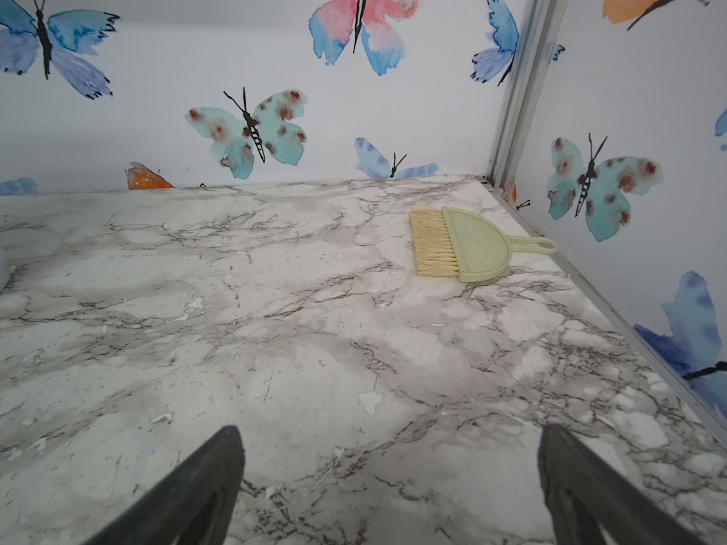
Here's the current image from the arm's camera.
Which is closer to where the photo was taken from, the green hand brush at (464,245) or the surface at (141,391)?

surface at (141,391)

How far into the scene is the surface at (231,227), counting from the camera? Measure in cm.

34.7

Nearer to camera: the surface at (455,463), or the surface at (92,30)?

surface at (455,463)

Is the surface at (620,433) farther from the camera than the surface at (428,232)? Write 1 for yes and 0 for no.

0

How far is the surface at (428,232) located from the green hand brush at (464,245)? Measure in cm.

4.0

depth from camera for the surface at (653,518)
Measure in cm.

5.9

